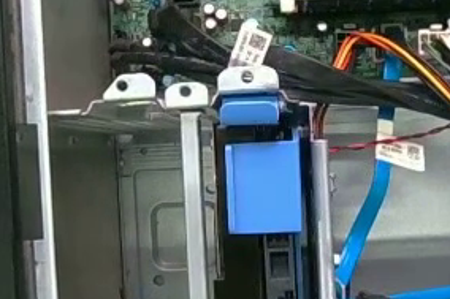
I'd like to know the width of the blue block located at (x=263, y=170).
about 2.1 cm
